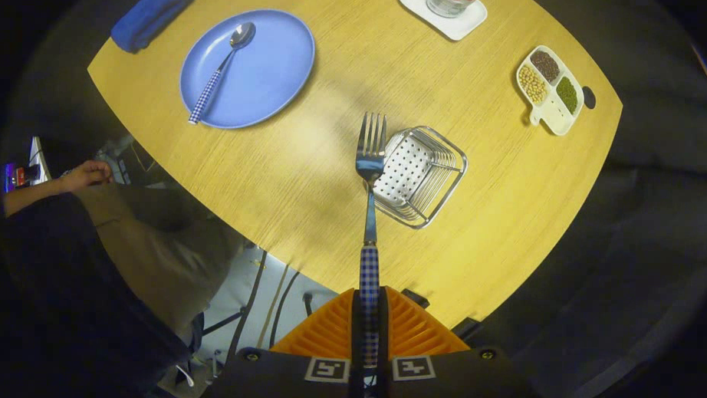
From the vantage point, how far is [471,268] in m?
0.39

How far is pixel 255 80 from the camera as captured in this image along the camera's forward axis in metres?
0.30

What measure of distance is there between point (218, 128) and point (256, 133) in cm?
6.4

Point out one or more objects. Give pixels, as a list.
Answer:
- fork (370, 160)

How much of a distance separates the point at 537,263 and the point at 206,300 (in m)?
0.68

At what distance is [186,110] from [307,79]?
7.97 inches

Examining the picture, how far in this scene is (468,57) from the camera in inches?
11.77

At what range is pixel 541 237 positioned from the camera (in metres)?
0.38

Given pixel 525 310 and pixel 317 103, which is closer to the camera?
pixel 317 103

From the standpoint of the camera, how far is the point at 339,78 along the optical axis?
30.7cm

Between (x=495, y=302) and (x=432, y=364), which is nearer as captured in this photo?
(x=432, y=364)

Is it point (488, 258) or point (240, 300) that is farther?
point (240, 300)

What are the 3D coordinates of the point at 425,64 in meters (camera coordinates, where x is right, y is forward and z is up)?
(0.100, 0.303, 0.224)

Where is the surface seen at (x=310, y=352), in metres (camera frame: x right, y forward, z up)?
(-0.018, 0.080, -0.068)

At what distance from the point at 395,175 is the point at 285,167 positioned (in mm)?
151

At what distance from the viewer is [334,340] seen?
0.09 metres

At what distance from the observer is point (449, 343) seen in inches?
3.09

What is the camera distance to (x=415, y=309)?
0.363 ft
